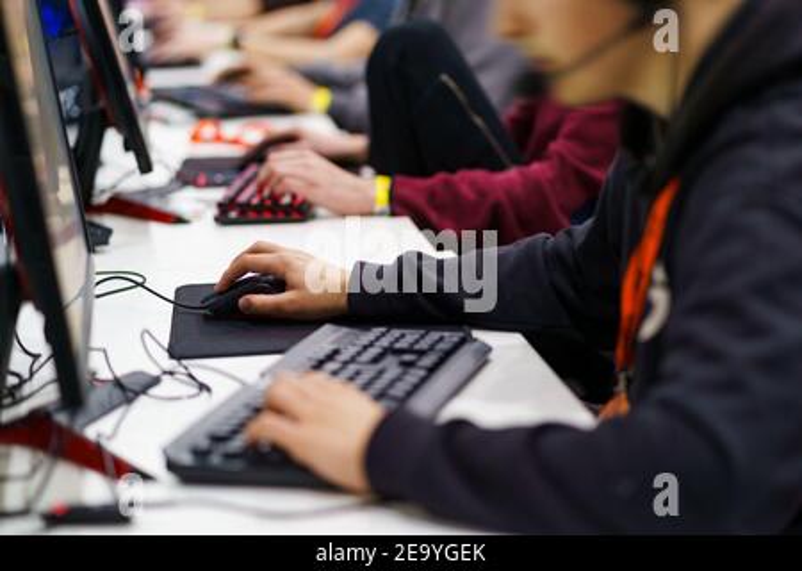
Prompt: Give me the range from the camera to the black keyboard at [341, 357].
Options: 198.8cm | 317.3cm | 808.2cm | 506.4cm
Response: 198.8cm

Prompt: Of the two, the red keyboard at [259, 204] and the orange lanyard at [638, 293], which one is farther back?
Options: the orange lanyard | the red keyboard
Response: the red keyboard

